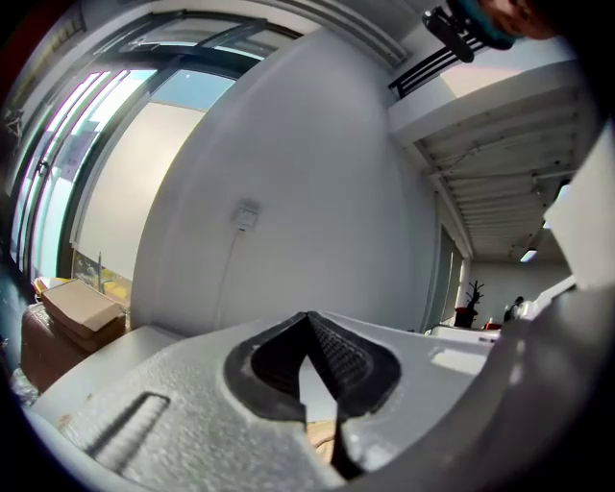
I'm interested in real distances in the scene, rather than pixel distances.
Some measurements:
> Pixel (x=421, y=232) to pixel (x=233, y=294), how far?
61.4in
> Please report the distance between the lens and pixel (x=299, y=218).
25.0in
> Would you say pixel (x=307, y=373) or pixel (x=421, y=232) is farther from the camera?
pixel (x=421, y=232)
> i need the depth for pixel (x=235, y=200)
20.7in
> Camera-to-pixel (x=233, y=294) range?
20.0in
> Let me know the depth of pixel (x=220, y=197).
19.7in
